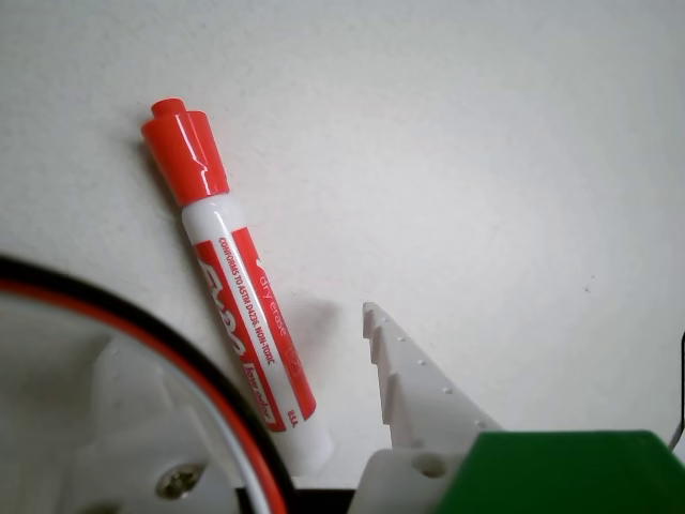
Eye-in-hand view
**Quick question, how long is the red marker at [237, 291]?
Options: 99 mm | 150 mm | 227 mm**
150 mm

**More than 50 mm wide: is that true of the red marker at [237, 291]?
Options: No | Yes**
No

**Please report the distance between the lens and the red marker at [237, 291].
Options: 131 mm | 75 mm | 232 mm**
131 mm

